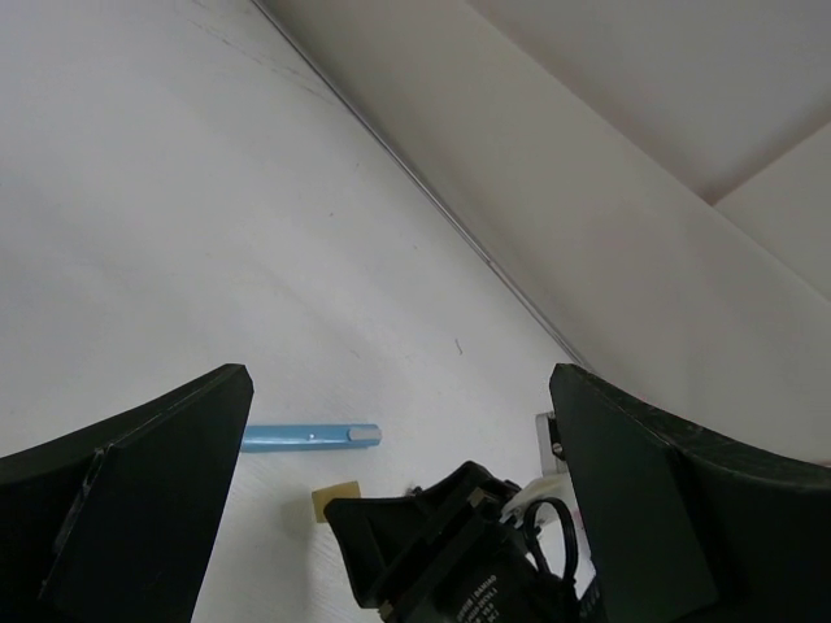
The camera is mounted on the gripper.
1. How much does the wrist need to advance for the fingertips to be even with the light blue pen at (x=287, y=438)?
About 0.09 m along the axis.
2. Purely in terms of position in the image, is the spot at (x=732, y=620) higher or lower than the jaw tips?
In the image, the spot at (x=732, y=620) appears lower than the jaw tips.
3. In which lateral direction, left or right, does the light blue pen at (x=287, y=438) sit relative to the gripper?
left
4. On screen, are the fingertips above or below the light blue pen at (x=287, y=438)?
The fingertips appear above the light blue pen at (x=287, y=438) in the frame.
